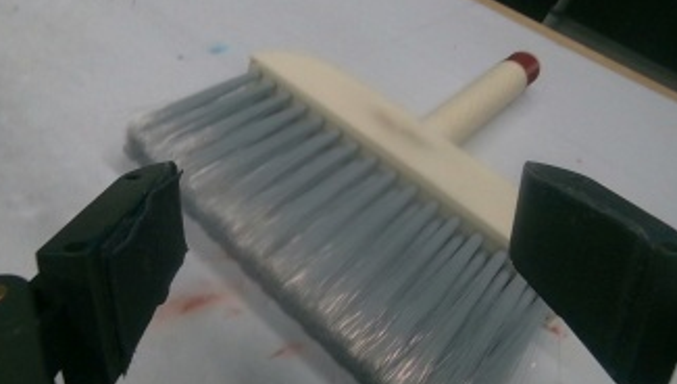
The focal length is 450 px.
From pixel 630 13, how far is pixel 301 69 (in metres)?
1.555

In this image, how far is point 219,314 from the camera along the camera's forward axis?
13.9 centimetres

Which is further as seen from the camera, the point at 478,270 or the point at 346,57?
the point at 346,57

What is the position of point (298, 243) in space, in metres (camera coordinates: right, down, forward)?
(-0.013, 0.017, 0.148)

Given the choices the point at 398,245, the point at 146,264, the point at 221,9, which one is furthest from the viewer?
the point at 221,9

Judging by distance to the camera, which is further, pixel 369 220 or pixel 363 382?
pixel 369 220

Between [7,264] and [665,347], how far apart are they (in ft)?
0.520

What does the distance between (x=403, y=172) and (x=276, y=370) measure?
0.085 metres

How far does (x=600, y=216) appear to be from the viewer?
0.078 meters

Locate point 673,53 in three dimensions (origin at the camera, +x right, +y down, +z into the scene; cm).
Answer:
(99.3, -41.3, 138.1)

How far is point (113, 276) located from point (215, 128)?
11.0cm

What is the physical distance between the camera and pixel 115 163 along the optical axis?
0.166 m

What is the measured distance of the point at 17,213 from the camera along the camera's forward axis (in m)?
0.141

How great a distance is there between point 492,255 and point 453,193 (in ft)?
0.085

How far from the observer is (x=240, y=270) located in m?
0.150

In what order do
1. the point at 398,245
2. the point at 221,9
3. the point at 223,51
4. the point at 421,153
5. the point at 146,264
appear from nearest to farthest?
1. the point at 146,264
2. the point at 398,245
3. the point at 421,153
4. the point at 223,51
5. the point at 221,9

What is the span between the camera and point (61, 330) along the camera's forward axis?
0.063m

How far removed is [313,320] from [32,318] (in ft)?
0.292

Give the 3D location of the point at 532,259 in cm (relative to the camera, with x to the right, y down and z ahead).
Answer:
(3.9, 1.4, 9.5)

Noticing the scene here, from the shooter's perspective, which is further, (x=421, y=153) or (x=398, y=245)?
(x=421, y=153)

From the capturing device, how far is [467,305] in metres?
0.147

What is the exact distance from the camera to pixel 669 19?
1346 millimetres

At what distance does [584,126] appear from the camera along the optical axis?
29.3 centimetres
